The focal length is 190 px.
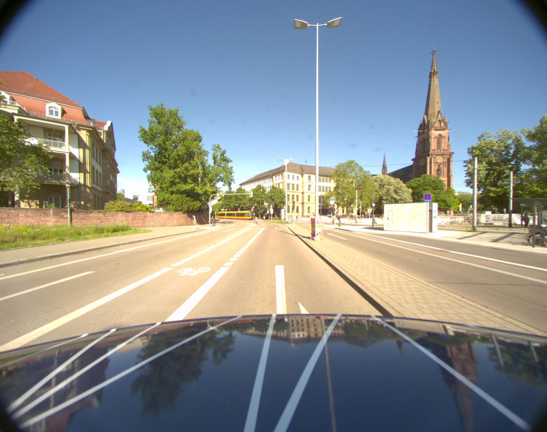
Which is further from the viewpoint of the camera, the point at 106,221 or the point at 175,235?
the point at 106,221

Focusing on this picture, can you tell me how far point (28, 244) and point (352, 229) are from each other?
25.7 metres

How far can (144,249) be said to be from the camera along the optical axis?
1069cm

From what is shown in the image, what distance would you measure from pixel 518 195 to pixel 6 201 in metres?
89.8

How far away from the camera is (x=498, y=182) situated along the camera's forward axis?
38190 millimetres

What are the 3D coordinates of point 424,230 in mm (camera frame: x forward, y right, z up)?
(17208, 13454, -1110)

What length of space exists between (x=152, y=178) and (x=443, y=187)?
326 feet

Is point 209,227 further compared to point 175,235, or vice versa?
point 209,227

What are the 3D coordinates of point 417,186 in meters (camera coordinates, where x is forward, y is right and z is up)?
(79.48, 59.15, 12.97)

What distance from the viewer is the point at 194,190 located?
1218 inches

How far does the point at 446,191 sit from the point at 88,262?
351 feet

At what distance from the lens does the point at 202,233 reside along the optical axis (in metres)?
20.5

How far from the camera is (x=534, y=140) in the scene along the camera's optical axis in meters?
38.4

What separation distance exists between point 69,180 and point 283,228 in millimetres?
30549

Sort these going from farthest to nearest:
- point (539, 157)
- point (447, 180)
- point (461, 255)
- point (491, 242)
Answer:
1. point (447, 180)
2. point (539, 157)
3. point (491, 242)
4. point (461, 255)

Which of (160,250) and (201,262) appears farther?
(160,250)

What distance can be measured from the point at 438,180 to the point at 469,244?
88.9 meters

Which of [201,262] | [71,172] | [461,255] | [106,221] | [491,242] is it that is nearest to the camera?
[201,262]

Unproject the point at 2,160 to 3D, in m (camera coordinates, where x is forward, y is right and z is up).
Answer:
(18.36, -26.00, 5.48)

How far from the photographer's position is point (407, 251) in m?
9.03

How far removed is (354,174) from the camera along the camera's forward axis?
6430 cm

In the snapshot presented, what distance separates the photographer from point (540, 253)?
8.66 metres

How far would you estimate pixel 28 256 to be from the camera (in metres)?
8.44
